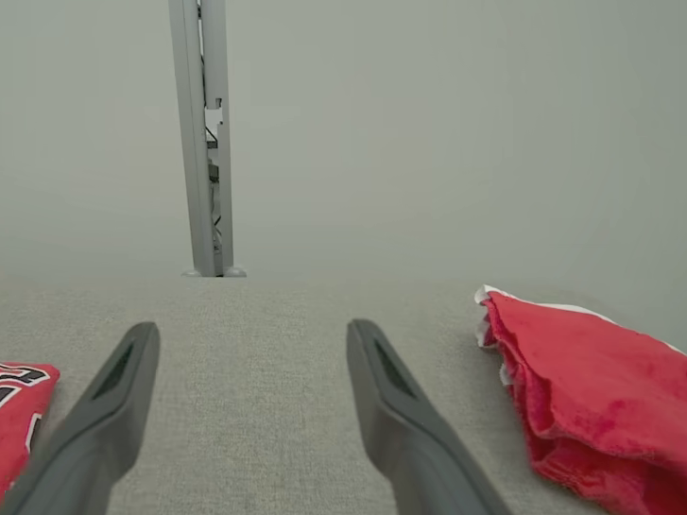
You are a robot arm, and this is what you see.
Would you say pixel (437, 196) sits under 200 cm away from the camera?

Yes.

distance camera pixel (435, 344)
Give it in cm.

It's roughly 36.2 cm from the lens.

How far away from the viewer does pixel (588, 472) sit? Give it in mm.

It's roughly 245 mm from the lens.

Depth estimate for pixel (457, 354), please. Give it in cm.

I'd estimate 35.1 cm.

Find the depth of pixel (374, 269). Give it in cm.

Depth: 78.5 cm.

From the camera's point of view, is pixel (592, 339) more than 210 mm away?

Yes.

